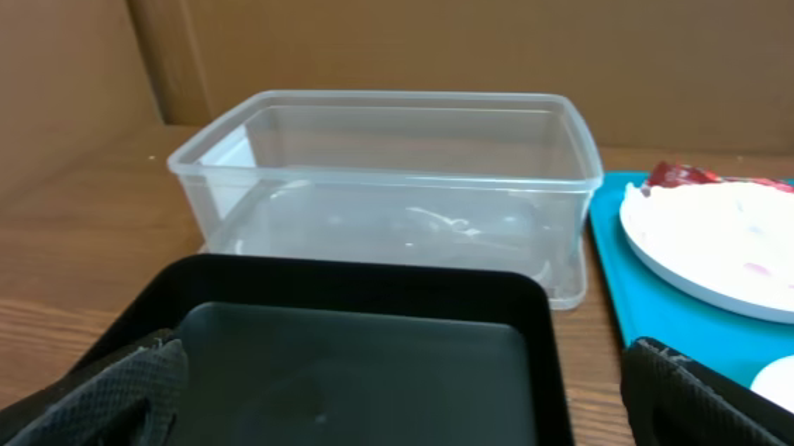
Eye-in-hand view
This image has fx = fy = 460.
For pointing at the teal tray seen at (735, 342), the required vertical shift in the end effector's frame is down.
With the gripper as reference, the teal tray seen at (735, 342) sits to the right.
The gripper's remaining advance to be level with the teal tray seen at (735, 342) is 0.16 m.
